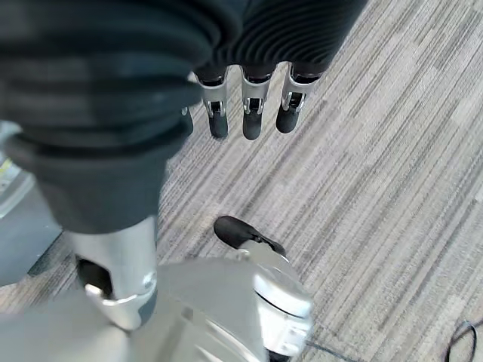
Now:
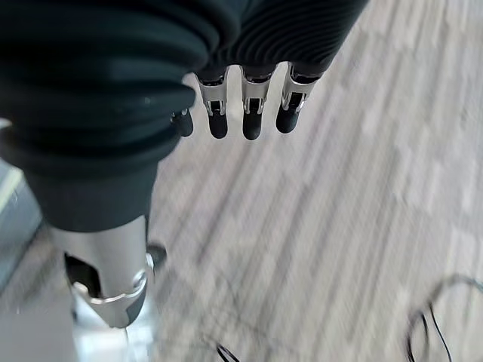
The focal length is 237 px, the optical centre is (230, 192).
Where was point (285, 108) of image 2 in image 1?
on the gripper
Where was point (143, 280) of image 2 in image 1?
on the gripper
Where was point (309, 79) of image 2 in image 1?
on the gripper
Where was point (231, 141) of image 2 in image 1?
hidden
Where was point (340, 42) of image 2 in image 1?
on the gripper
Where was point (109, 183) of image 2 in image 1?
on the gripper
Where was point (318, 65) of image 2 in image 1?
on the gripper
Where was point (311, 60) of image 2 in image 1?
on the gripper
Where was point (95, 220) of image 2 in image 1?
on the gripper
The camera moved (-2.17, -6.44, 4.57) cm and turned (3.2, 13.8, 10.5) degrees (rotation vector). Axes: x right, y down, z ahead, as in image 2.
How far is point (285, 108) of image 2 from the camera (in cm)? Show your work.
Match in image 1: it moves with the camera, so can't triangulate
Estimated depth ≈ 14.2 cm
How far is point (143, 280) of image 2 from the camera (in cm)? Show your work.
Match in image 1: it moves with the camera, so can't triangulate
Estimated depth ≈ 8.3 cm
